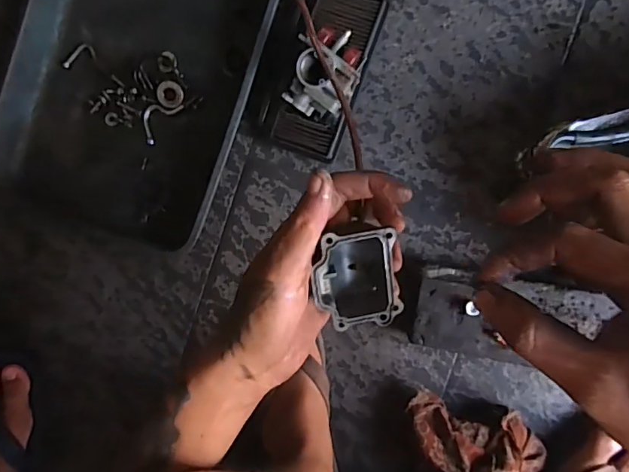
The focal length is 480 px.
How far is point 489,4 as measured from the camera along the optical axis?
52.0 centimetres

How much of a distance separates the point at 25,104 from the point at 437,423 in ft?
1.910

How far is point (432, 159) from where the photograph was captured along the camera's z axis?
1.739 ft

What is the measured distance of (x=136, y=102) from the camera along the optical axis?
554mm

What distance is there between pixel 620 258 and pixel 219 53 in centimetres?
47.0

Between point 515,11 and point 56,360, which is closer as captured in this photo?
point 515,11

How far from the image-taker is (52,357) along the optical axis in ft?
1.895

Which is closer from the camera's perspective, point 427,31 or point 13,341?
point 427,31

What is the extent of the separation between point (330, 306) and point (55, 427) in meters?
0.453

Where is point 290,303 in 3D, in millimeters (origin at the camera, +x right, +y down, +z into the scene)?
(-12, 36, 252)

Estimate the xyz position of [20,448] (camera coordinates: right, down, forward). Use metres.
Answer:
(-0.337, 0.244, 0.543)

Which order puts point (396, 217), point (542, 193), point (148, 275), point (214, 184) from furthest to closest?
point (148, 275) > point (214, 184) > point (396, 217) > point (542, 193)

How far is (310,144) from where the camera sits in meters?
0.523

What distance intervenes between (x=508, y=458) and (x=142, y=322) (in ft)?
1.401

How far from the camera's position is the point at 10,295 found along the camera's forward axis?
0.586 m

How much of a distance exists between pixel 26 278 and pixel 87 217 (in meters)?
0.117

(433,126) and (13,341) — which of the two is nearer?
(433,126)

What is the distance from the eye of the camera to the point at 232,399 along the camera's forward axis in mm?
277

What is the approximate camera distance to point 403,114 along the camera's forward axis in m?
0.534

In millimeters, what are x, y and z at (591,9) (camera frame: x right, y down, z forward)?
(293, -239, 508)

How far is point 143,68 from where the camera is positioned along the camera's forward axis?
54.9cm

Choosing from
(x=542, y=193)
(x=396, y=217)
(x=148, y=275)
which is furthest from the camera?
(x=148, y=275)

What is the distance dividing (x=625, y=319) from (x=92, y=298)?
1.805ft
